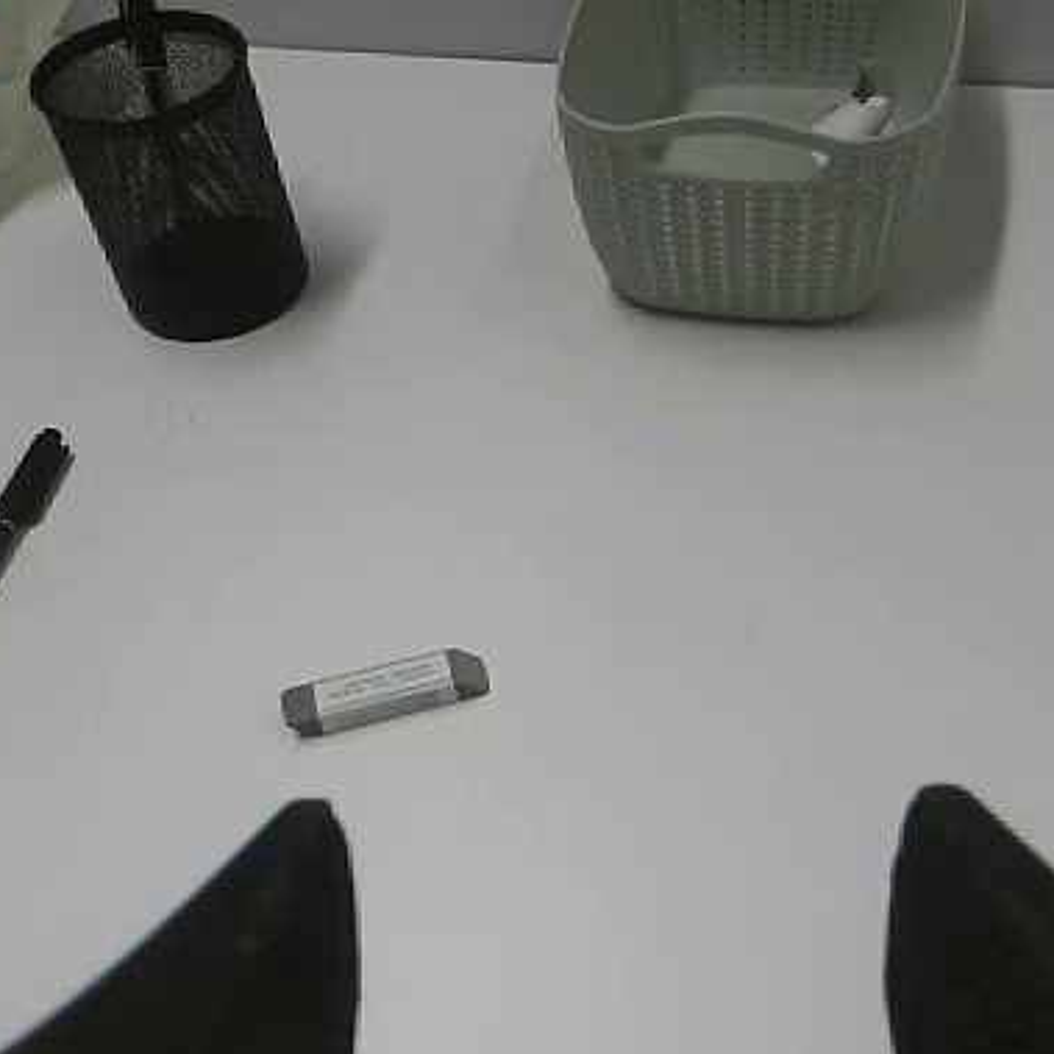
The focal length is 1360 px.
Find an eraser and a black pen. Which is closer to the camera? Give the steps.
Eraser: at (440, 679), depth ≈ 43.3 cm
Black pen: at (43, 465), depth ≈ 51.4 cm
Compare the depths: 43.3 < 51.4
Answer: eraser
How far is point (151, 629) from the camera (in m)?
0.470
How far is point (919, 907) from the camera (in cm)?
11.0
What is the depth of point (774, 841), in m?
0.399
